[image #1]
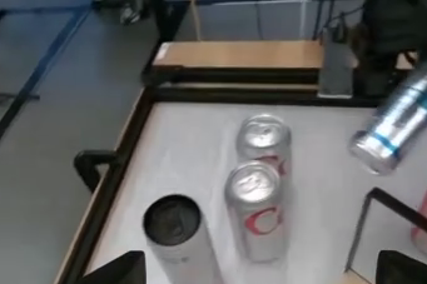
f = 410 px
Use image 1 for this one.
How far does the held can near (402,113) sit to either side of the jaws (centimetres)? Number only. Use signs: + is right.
15.9
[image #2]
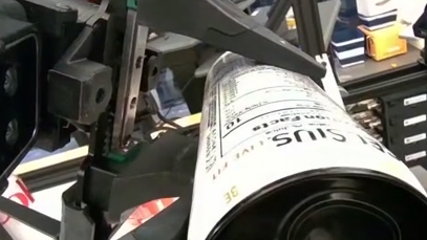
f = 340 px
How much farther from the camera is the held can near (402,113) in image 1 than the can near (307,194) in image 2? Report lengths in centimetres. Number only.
31.1
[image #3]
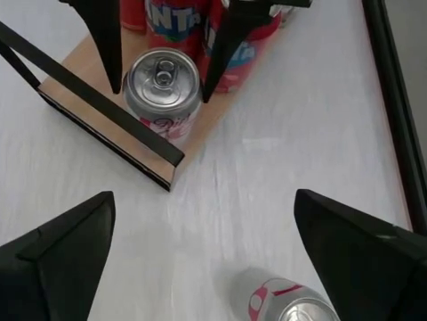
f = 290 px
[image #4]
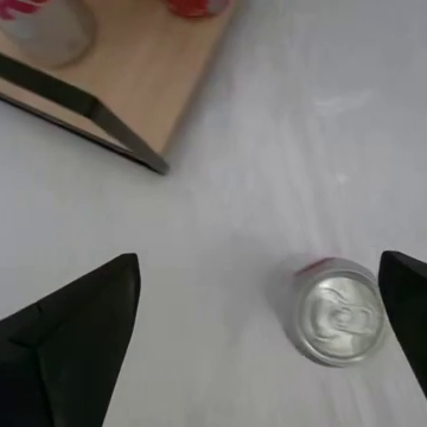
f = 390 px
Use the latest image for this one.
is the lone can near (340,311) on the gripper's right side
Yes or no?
Yes
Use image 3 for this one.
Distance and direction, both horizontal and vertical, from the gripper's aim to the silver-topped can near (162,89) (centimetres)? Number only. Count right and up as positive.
(-2.2, 2.9)
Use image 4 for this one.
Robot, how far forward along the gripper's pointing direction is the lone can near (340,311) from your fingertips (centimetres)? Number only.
9.2
